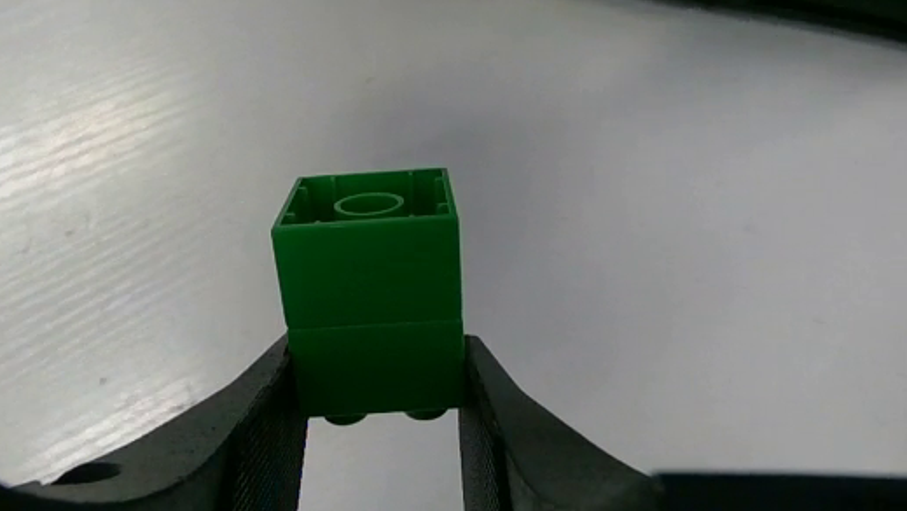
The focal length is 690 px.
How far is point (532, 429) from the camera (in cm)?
9.3
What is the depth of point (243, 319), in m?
0.26
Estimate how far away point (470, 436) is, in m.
0.12
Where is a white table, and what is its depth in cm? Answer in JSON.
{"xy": [67, 102], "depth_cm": 23.3}
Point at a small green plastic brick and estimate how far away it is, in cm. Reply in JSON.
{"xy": [369, 268], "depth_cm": 12.0}
